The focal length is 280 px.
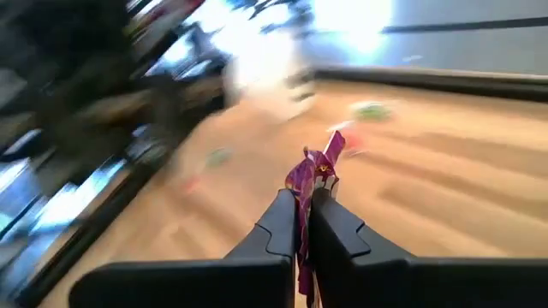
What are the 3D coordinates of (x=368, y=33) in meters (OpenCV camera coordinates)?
(0.702, -0.947, 2.174)

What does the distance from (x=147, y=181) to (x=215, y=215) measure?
0.292m

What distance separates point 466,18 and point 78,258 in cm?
222.0

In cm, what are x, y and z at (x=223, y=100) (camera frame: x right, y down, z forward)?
(-4.9, -4.7, 24.4)

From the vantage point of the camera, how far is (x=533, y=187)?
272 millimetres

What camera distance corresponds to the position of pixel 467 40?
5.218 ft

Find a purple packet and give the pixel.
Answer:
[310, 179]

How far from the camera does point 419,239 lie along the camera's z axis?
0.971ft

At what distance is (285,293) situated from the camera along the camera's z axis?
0.037 metres

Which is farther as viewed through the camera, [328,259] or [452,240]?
[452,240]

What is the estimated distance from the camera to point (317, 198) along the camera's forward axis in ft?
0.306

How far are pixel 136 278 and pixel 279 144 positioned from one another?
0.478 m

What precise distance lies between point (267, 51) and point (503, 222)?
460mm

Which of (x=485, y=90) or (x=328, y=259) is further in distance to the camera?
(x=485, y=90)

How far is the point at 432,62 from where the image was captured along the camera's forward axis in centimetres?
162.5

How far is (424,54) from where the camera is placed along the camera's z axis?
1.704 meters

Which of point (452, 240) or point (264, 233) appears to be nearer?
point (264, 233)

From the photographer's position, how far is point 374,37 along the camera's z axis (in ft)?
6.890
